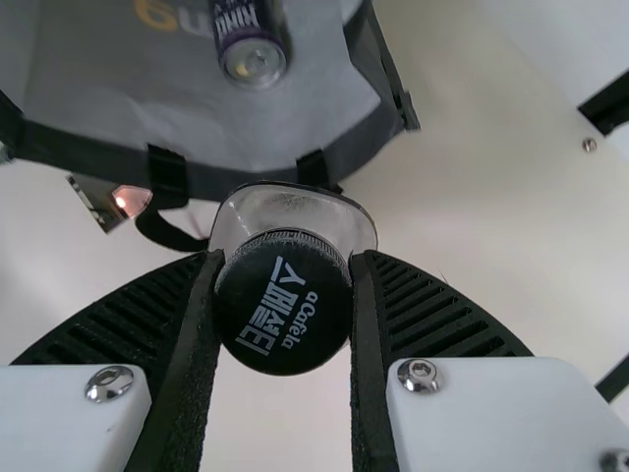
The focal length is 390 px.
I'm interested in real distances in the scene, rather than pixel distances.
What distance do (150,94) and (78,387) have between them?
271 mm

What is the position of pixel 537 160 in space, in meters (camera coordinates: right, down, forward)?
(0.215, -0.072, 0.371)

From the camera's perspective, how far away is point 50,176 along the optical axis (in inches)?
14.24

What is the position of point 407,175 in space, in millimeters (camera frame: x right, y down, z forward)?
(88, -57, 367)

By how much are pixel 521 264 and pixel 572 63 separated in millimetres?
192

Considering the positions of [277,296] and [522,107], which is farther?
[522,107]

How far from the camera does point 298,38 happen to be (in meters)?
0.335

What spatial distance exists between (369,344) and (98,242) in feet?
1.132

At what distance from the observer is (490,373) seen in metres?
0.064

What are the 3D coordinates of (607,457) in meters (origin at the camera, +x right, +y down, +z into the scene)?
(0.040, 0.030, 0.052)

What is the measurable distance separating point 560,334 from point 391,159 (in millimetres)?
221

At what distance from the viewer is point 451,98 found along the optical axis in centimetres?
38.0

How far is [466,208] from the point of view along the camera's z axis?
363mm

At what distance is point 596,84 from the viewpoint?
34.9cm

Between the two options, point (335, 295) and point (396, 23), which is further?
point (396, 23)

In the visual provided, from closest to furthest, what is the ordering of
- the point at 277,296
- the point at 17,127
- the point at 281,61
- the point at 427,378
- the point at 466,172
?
the point at 427,378 → the point at 277,296 → the point at 17,127 → the point at 281,61 → the point at 466,172

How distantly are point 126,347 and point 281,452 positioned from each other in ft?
0.978

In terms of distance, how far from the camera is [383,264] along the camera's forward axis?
4.35 inches

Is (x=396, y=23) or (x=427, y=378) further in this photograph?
(x=396, y=23)

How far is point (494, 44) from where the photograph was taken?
0.390m

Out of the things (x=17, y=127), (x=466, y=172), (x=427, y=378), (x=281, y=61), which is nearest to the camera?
(x=427, y=378)

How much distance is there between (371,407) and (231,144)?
271 mm

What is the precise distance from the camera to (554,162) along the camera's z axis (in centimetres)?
37.1
